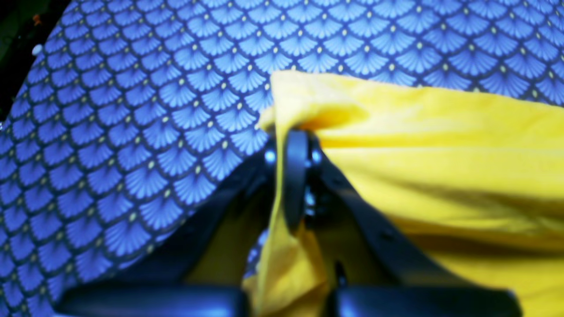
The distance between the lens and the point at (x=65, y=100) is 22.2 centimetres.
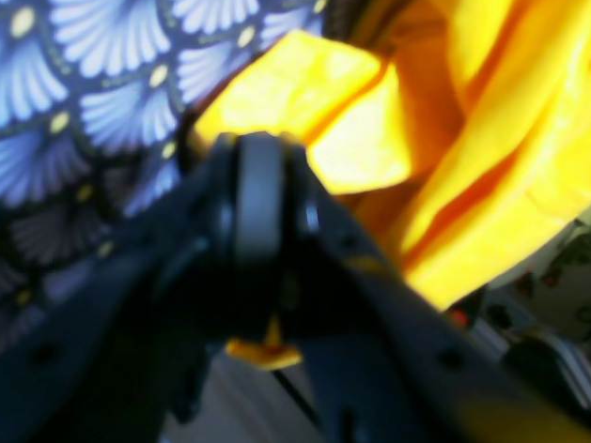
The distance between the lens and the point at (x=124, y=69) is 12.1 centimetres.
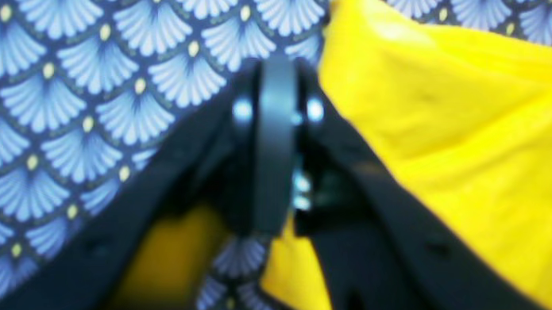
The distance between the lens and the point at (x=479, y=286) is 6.0 centimetres.
